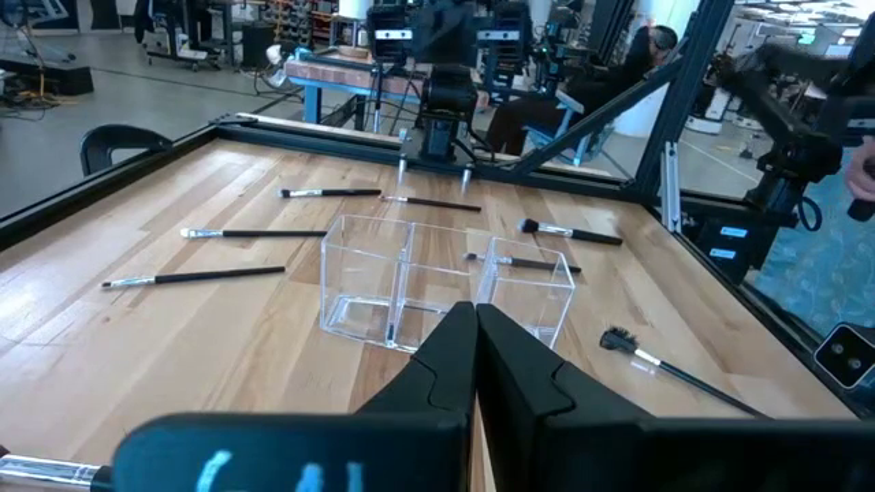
sideways offset of the makeup brush at (x=618, y=340) from fingertips: 14.5 cm to the right
camera depth of the makeup brush at (x=618, y=340): 38.8 cm
gripper line to the makeup brush at (x=618, y=340), vertical (wrist cam): 15.1 cm down
